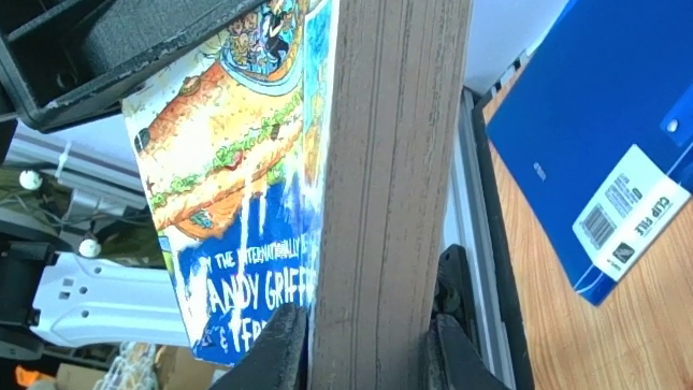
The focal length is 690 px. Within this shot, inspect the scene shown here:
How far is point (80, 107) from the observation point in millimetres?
201

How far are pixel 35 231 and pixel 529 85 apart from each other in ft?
1.37

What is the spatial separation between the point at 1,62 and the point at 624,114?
1.267ft

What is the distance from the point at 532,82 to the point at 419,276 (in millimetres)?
499

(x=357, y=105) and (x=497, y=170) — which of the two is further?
(x=497, y=170)

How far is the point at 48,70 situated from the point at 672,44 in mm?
388

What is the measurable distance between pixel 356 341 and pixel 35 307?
17.73 inches

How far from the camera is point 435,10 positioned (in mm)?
117

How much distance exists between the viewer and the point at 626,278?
1.388 feet

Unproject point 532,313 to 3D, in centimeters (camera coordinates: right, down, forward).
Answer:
(13.6, 8.6, 49.4)

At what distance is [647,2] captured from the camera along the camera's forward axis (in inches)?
19.10

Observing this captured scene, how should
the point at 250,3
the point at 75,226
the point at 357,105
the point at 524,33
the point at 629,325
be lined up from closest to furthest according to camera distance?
the point at 357,105, the point at 250,3, the point at 629,325, the point at 524,33, the point at 75,226

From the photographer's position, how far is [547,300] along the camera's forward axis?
484 millimetres

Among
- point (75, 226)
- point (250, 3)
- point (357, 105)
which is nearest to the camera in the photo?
point (357, 105)

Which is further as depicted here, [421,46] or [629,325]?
[629,325]

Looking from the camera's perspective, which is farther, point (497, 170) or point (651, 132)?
point (497, 170)

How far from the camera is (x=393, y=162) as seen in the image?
0.12 meters

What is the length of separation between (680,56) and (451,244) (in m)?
0.24

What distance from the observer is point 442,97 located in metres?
0.12

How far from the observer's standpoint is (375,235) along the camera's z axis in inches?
4.73

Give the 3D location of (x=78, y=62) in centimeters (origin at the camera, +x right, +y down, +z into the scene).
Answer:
(-7.7, -3.8, 20.6)

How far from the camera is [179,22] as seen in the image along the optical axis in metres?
0.19

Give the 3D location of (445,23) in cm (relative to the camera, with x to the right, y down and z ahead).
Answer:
(1.7, -2.9, 11.7)
